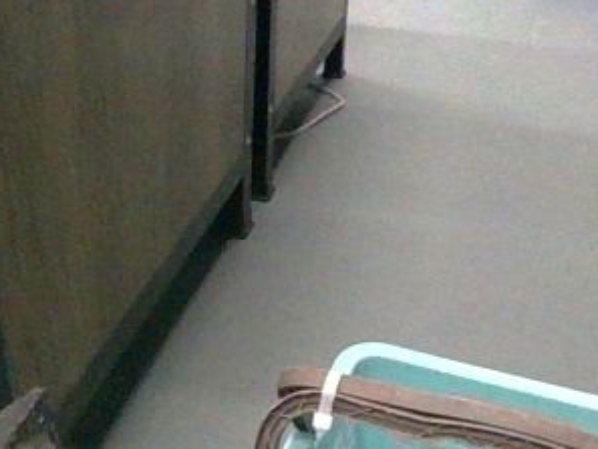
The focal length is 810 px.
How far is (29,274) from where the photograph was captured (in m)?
0.58

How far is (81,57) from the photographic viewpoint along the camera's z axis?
0.62 meters

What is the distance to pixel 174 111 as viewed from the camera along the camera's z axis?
0.84m

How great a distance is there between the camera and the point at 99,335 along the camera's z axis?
0.72 metres

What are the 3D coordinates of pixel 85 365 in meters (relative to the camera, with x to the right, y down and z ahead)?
(-0.184, 0.122, 0.695)

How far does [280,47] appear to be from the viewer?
4.047 feet

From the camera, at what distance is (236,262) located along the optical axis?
1108 mm

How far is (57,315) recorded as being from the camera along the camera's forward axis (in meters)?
0.63

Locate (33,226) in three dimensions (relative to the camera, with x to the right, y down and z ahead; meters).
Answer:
(-0.190, 0.002, 0.580)

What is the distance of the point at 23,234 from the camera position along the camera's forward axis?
566 mm

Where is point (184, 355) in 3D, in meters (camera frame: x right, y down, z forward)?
(-0.131, 0.151, 0.922)

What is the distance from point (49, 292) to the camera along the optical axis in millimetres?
616
